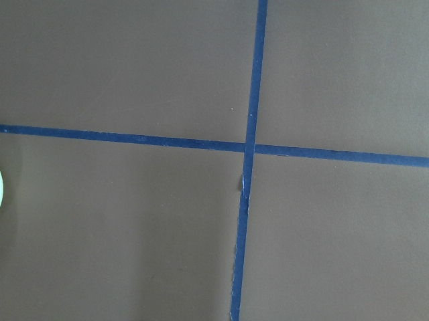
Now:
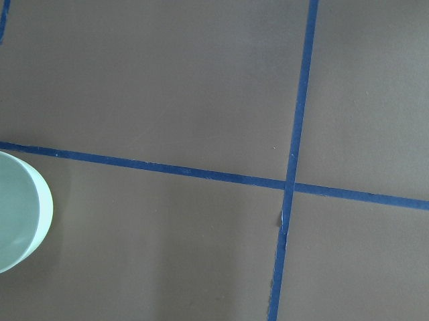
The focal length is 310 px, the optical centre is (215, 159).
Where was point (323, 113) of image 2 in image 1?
[281, 69]
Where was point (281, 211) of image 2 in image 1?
[241, 175]
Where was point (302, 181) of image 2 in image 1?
[262, 142]
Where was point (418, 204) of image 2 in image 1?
[383, 159]
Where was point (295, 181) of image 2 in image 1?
[256, 143]
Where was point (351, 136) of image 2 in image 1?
[311, 91]
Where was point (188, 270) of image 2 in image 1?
[148, 242]
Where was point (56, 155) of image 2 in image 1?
[5, 131]
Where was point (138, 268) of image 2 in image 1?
[97, 243]
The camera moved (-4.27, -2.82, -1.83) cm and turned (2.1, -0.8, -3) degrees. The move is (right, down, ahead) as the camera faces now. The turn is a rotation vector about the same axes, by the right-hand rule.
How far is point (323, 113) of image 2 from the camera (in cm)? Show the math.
Match in image 1: (281, 69)
Lens distortion: small
Corrected for the turn = (281, 69) rotated by (-2.1, 0.8, 3) degrees = (289, 85)
Parallax in x = 289 - 323 = -34 px
Pixels from centre = 289 - 215 = 74 px
Depth = (focal length · move right - pixels from centre · move ahead) / parallax = (310 · (-4.27) - 74 · (-1.83)) / (-34) = (-1323.7 - (-135.42)) / (-34) = -1188.28 / (-34) = 34.9 cm
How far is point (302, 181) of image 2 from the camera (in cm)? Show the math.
Match in image 1: (262, 142)
Lens distortion: small
Corrected for the turn = (262, 142) rotated by (-2.1, 0.8, 3) degrees = (267, 156)
Parallax in x = 267 - 302 = -35 px
Pixels from centre = 267 - 215 = 52 px
Depth = (focal length · move right - pixels from centre · move ahead) / parallax = (310 · (-4.27) - 52 · (-1.83)) / (-35) = (-1323.7 - (-95.16)) / (-35) = -1228.54 / (-35) = 35.1 cm
